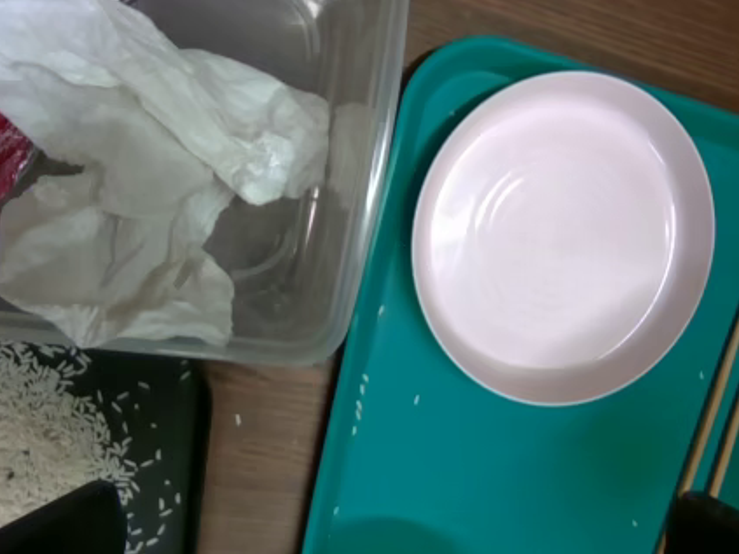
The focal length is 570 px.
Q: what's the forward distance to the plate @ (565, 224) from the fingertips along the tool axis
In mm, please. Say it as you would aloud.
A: two hundred fifty-one millimetres
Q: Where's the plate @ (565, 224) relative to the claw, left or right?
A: right
